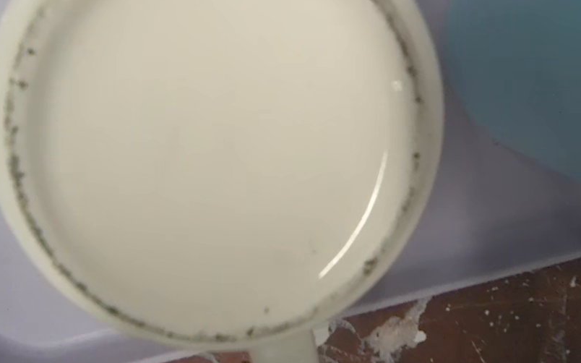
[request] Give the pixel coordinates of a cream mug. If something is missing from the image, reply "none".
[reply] 211,106
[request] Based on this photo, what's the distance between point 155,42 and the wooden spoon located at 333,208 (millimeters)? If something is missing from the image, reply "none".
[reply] none
